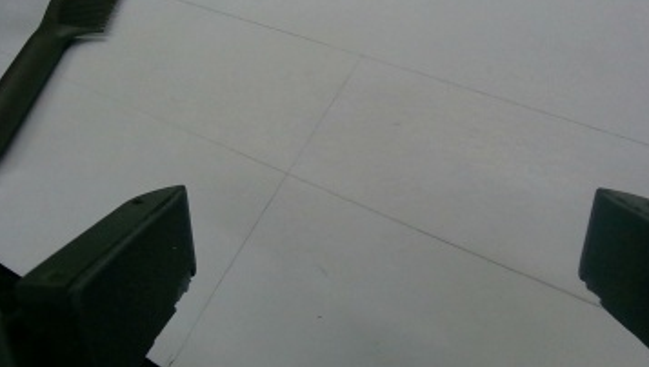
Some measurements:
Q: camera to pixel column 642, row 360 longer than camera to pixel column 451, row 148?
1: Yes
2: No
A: 2: No
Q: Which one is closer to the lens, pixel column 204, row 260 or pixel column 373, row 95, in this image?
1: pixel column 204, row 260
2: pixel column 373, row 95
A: 1: pixel column 204, row 260
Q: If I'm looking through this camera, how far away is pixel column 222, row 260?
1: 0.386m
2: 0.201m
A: 2: 0.201m
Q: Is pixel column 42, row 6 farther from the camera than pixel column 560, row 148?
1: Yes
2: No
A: 1: Yes
